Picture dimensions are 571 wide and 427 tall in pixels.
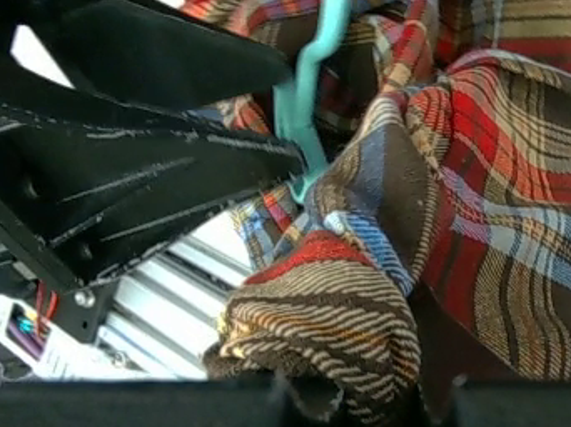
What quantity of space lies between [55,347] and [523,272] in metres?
0.453

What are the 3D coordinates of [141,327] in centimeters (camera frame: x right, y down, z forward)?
(-10.2, 8.2, 49.8)

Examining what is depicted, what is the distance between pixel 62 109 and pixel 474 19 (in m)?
0.198

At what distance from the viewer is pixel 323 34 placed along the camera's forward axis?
0.769 feet

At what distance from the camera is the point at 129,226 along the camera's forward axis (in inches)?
8.67

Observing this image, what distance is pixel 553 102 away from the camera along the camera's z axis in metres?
0.216

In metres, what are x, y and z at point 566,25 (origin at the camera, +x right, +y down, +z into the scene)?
(0.125, -0.084, 0.272)

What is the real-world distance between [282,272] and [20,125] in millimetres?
110

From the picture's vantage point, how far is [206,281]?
46.6 cm

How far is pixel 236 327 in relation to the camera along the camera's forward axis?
9.4cm

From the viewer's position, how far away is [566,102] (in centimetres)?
22.0

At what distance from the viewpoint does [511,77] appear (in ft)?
0.688

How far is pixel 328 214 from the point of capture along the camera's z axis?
113mm

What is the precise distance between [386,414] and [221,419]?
0.165 ft

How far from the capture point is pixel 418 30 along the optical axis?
0.220m

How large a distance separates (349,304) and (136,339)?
431mm

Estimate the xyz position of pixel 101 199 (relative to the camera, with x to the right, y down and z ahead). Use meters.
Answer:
(-0.055, -0.005, 0.209)
